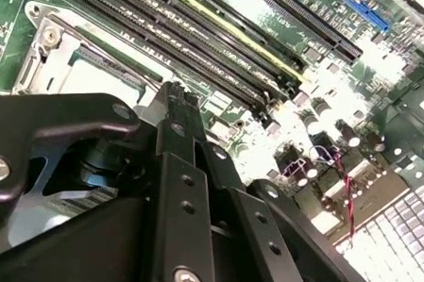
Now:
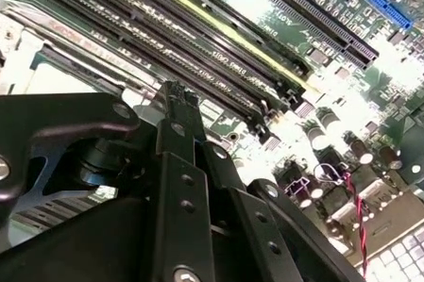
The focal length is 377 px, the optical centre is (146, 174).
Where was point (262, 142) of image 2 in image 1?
[264, 127]
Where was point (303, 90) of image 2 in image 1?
[300, 82]
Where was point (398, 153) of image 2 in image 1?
[382, 138]
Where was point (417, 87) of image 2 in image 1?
[397, 80]
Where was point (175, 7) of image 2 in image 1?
[192, 12]
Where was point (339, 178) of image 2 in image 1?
[331, 159]
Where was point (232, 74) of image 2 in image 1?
[240, 69]
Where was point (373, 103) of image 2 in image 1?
[360, 94]
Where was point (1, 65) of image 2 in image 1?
[43, 61]
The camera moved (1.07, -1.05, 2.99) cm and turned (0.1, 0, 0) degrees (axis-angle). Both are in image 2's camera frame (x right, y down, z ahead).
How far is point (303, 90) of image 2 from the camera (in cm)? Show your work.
Match in image 1: (300, 82)
Lens distortion: small
Without the rotation = (300, 82) rotated by (-0.1, 0, 0) degrees = (300, 83)
Disparity in y = 83 - 90 = -7 px, too small to triangulate
Estimated depth: about 16.1 cm
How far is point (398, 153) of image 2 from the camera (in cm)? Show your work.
Match in image 1: (382, 138)
Lens distortion: small
Without the rotation = (382, 138) rotated by (-0.1, 0, 0) degrees = (382, 139)
Disparity in x = 382 - 398 = -16 px
Pixels from centre = 382 - 146 = 236 px
Depth = (focal length * move right - pixels from centre * move ahead) / disparity = (377 * 1.07 - 236 * 2.99) / (-16) = (403.39 - 705.64) / (-16) = -302.25 / (-16) = 18.9 cm
